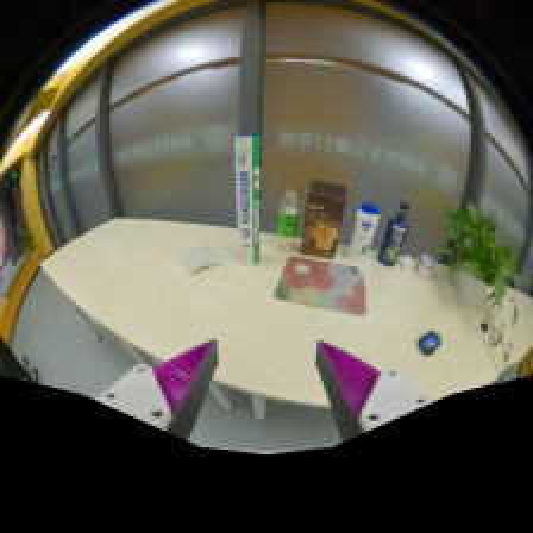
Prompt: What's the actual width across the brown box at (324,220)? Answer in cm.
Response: 11.9

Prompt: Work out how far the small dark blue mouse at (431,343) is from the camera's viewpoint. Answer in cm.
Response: 36.2

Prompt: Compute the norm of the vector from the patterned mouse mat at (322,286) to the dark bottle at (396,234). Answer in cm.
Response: 31.5

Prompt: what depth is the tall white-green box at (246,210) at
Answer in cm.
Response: 54.5

